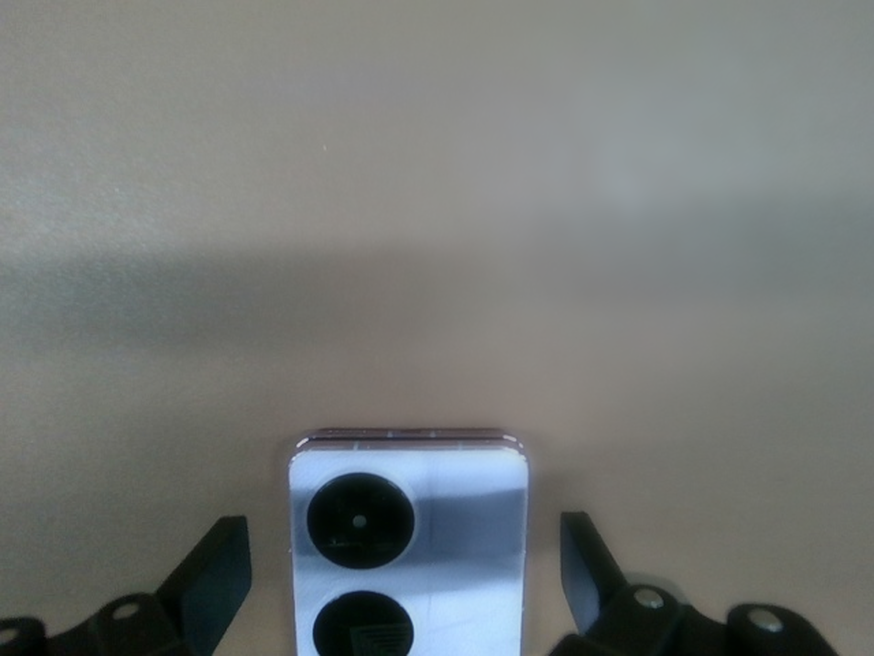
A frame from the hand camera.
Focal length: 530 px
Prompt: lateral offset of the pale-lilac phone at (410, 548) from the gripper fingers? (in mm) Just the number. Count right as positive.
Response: 2

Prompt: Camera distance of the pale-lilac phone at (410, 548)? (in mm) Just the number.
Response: 158

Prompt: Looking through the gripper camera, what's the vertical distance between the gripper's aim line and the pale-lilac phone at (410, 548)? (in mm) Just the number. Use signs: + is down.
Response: 5

